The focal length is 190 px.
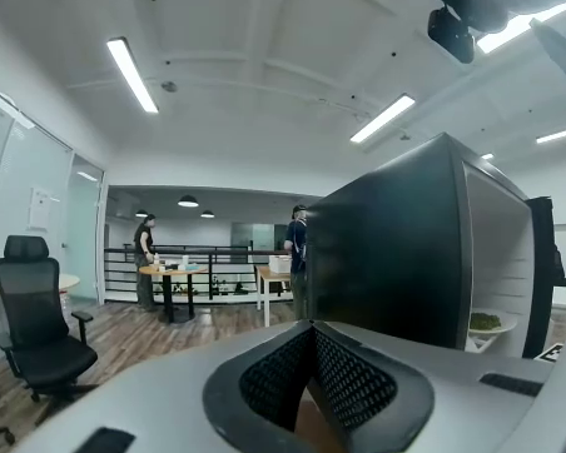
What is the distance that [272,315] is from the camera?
2.832m

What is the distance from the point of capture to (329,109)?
3097 millimetres

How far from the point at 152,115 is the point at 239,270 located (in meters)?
3.659

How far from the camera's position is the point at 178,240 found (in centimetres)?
437.6

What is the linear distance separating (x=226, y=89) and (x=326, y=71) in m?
1.649

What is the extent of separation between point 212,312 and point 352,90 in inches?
170.62

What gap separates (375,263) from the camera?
19.2cm

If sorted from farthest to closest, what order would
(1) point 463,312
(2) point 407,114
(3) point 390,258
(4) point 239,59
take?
(2) point 407,114
(4) point 239,59
(3) point 390,258
(1) point 463,312

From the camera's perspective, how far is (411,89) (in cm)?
219.3

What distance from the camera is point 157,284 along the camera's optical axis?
3.462 m

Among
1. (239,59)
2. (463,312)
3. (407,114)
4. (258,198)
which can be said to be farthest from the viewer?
(258,198)

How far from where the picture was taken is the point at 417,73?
74.00 inches

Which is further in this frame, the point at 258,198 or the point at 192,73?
the point at 258,198

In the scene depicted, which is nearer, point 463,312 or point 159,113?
point 463,312

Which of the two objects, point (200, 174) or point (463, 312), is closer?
point (463, 312)

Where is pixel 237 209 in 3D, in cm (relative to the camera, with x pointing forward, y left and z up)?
(472.1, 114.9, 42.3)

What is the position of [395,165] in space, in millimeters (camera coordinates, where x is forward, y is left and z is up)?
(165, -111, 62)

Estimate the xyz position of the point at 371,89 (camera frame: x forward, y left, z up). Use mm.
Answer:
(2465, -1371, 2262)

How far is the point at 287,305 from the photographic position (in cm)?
332.0

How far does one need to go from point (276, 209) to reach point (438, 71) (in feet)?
14.347

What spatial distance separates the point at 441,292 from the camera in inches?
4.42

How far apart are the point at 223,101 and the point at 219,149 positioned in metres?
0.870

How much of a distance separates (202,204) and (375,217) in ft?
15.939
